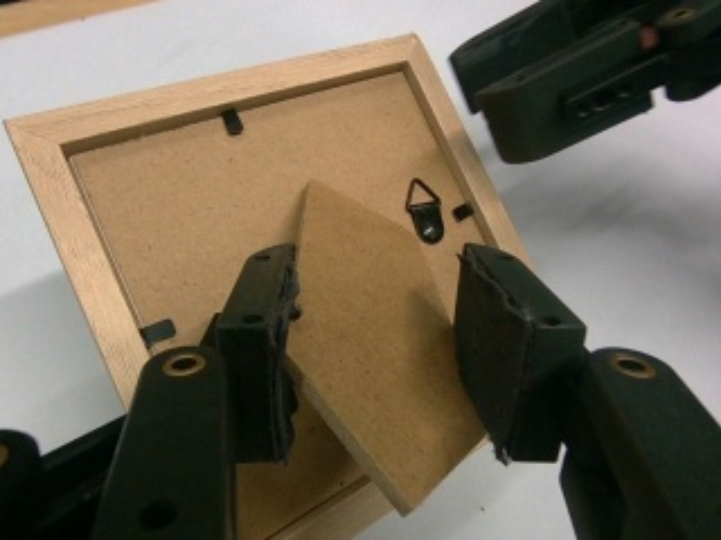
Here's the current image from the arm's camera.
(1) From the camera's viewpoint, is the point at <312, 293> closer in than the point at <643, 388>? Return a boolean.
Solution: False
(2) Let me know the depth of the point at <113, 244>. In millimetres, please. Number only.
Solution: 97
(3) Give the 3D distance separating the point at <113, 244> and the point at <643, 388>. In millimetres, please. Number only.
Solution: 95
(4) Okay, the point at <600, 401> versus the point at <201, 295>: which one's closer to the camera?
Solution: point at <600, 401>
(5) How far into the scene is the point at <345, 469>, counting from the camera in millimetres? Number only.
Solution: 108
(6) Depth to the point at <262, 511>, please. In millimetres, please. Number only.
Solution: 98
